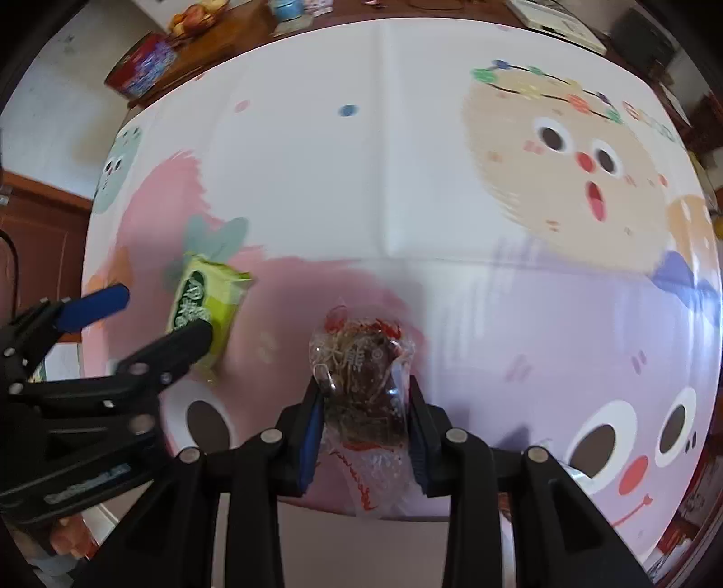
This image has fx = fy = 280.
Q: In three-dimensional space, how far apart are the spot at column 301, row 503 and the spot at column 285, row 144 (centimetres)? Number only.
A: 21.9
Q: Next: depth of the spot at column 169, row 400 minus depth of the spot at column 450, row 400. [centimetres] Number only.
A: 3.1
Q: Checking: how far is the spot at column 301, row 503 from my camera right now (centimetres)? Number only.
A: 13.3
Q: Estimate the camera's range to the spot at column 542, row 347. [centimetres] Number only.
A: 11.7
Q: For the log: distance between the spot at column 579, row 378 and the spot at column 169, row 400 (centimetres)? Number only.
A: 26.1
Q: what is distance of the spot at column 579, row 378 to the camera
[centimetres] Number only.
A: 11.2
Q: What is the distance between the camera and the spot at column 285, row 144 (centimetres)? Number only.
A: 14.4
